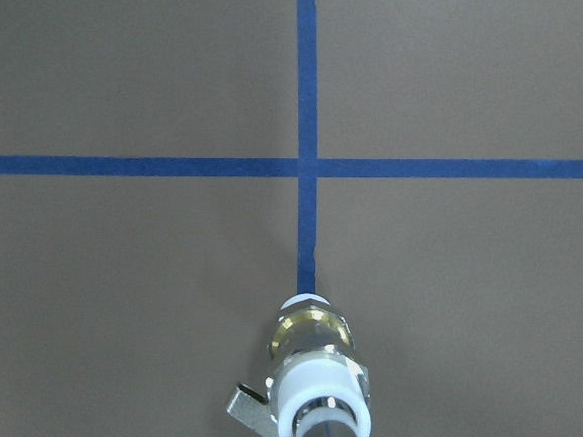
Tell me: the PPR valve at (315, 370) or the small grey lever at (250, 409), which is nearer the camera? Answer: The PPR valve
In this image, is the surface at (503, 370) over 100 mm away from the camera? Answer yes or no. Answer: Yes
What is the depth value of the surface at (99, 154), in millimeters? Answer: 245 mm
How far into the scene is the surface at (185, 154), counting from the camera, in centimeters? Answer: 24.5 cm
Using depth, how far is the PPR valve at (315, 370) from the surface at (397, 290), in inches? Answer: 3.9 in
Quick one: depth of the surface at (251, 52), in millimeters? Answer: 238 mm
